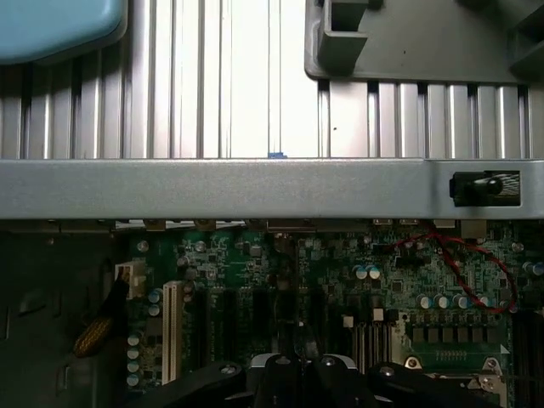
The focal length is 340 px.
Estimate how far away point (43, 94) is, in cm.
26.6
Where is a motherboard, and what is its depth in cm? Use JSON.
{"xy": [225, 293], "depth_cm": 23.7}
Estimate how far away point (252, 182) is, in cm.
9.1
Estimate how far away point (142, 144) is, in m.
0.26
